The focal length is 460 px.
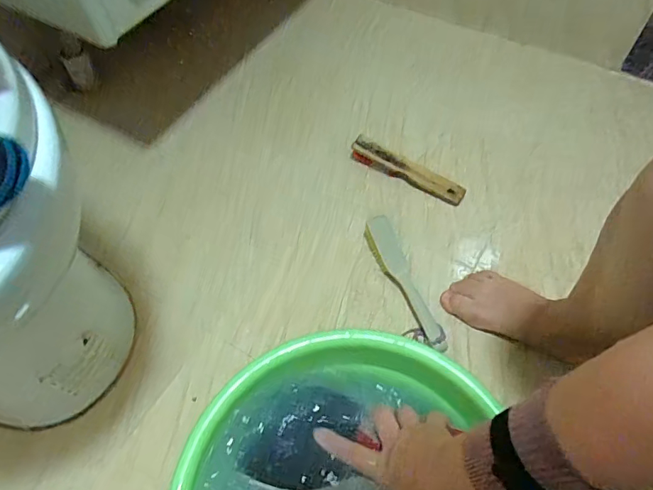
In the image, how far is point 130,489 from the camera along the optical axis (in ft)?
1.91

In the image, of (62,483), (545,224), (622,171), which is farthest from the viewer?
(622,171)

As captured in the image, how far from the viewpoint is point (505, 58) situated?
0.95 meters

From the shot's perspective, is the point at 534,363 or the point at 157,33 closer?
the point at 534,363

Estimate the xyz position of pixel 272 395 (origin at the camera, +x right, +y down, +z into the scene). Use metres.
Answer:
(-0.061, 0.170, 0.519)

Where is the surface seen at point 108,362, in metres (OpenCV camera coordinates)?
(-0.296, 0.160, 0.621)

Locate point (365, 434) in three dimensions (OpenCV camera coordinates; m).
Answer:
(0.042, 0.203, 0.490)

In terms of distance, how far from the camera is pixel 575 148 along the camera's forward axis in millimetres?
872

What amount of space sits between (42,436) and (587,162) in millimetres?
1002

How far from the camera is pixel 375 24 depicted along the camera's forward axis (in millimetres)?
936

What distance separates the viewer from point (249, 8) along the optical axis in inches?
33.77

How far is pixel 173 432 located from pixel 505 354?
47.7 cm

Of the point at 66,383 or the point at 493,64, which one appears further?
the point at 493,64

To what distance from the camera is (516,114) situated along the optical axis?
922 millimetres

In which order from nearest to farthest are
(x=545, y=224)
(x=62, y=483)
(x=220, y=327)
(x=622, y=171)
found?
(x=62, y=483)
(x=220, y=327)
(x=545, y=224)
(x=622, y=171)

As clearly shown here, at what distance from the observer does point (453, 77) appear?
38.32 inches

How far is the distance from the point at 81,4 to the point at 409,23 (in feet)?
2.01

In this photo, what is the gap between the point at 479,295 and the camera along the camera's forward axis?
2.185 ft

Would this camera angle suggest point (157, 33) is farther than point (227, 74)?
No

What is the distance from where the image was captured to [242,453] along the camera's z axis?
486 mm

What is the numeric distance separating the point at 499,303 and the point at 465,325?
5.8cm

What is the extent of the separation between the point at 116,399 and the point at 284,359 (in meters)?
0.28

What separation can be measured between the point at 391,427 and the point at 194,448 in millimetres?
211
